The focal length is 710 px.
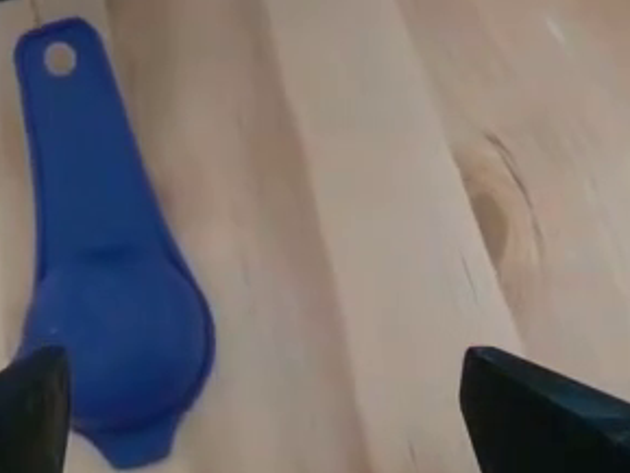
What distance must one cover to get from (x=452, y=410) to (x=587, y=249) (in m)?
0.059

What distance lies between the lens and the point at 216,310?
7.88 inches

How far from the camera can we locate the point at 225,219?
21.1 centimetres

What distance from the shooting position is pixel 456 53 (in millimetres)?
229

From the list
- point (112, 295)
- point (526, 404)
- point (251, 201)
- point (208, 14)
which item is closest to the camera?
point (526, 404)

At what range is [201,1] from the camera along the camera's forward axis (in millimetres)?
241

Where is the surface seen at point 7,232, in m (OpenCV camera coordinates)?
(-0.097, -0.001, 0.211)

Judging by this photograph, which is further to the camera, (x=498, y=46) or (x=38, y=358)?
(x=498, y=46)

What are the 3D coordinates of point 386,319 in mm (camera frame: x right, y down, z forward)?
(19, 23, 198)

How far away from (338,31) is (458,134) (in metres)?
0.052

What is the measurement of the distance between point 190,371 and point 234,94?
0.091 meters

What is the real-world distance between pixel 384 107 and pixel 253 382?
3.67 inches

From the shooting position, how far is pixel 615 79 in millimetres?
224

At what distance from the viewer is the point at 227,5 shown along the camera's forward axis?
24.0cm

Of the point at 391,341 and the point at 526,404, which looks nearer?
the point at 526,404

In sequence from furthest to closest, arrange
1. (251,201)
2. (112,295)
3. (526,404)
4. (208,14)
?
(208,14) → (251,201) → (112,295) → (526,404)

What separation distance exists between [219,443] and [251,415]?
1.2 centimetres

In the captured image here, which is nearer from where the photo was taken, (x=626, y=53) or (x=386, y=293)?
(x=386, y=293)

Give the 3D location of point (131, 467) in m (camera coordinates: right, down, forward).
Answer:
(-0.049, 0.062, 0.183)

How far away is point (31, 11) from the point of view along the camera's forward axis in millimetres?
243

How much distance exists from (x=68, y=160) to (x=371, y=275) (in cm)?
10.0

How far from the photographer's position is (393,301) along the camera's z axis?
0.200m

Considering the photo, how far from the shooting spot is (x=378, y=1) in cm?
23.8
